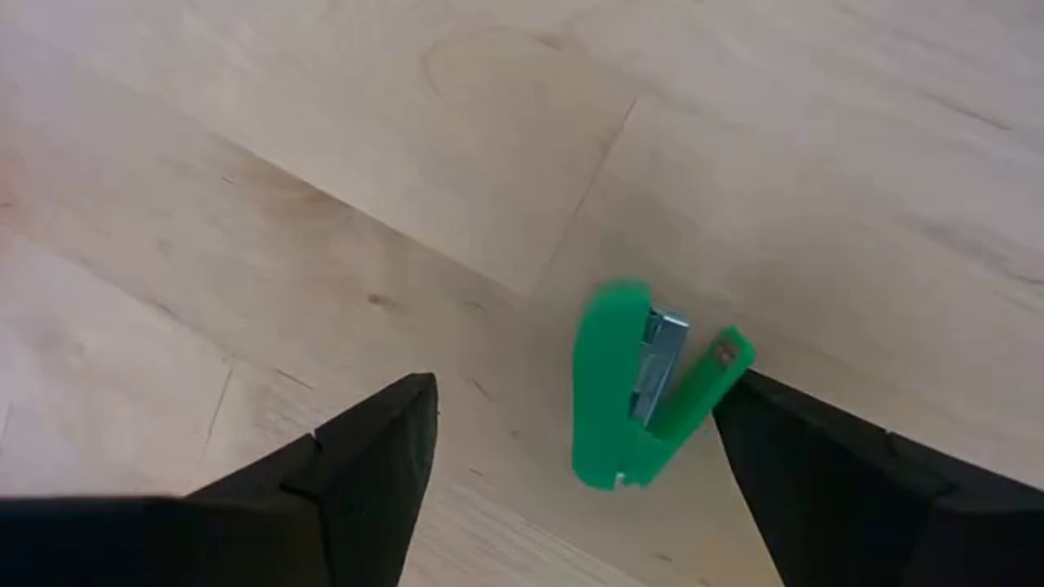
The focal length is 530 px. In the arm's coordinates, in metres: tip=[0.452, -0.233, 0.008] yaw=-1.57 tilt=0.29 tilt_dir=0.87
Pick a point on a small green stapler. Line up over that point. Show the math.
Small green stapler: at (628, 400)
Spot straight below the gripper: (576, 388)
Offset right in the image ≈ 0.011 m
Offset up in the image ≈ -0.001 m
Image right, in the arm's axes = (cos(yaw), sin(yaw)) = (cos(-1.57), sin(-1.57)) = (0.001, -1.000)
Image up, in the arm's axes = (-sin(yaw), cos(yaw)) = (1.000, 0.001)
Move = offset right * image right + offset up * image up = 0.011 * (0.001, -1.000) + (-0.001) * (1.000, 0.001) = (-0.001, -0.011) m
Goal = tip + move = (0.452, -0.233) + (-0.001, -0.011) = (0.451, -0.244) m
Distance to move = sqrt((-0.001)^2 + (-0.011)^2) = 0.011 m
Lined up before moving (within 0.02 m)? 0.011 < 0.02, so yes
